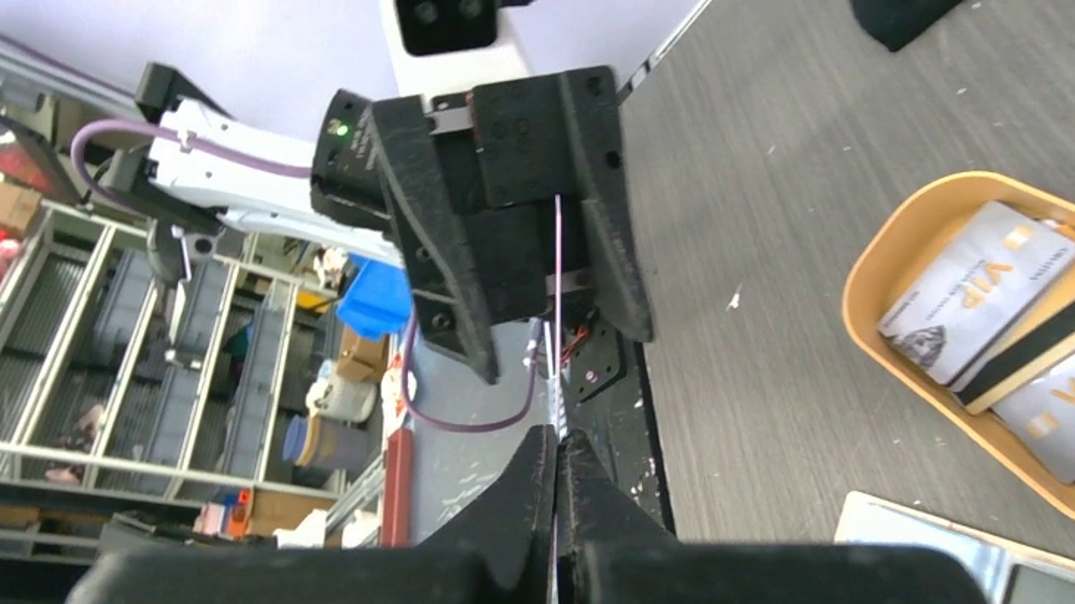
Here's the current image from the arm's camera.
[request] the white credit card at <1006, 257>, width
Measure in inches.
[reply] 2.0 inches.
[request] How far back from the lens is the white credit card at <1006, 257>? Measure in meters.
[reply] 0.308 meters.
